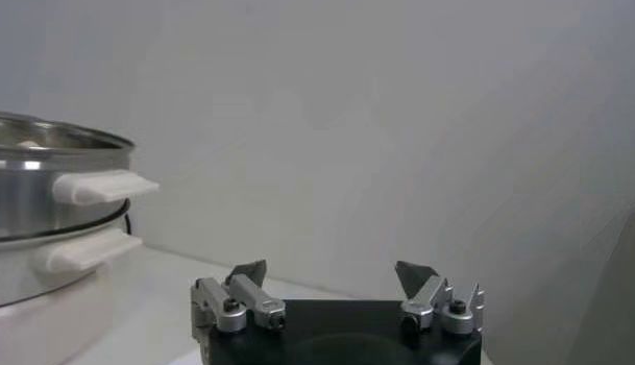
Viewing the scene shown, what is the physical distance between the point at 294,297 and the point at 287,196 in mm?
173

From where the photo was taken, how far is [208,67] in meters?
0.612

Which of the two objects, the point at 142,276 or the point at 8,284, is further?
the point at 142,276

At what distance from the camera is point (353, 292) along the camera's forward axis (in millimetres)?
606

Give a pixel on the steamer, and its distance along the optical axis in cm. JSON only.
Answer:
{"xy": [42, 193], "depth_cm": 26.6}

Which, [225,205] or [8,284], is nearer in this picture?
[8,284]

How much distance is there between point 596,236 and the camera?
1.751ft

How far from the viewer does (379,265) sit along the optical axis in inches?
23.34

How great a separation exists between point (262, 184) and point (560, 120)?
1.609 ft

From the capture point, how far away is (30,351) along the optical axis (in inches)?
11.47

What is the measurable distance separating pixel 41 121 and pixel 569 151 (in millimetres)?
760

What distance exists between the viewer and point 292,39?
23.13 inches

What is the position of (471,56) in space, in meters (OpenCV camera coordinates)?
(0.239, -0.195, 0.531)

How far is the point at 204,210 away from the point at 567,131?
2.025 ft

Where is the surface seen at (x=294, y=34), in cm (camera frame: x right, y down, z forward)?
(-4.0, -25.2, 58.6)

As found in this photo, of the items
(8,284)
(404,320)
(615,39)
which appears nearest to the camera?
(404,320)

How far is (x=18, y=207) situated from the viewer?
25.5cm

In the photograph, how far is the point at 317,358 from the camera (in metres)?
0.121
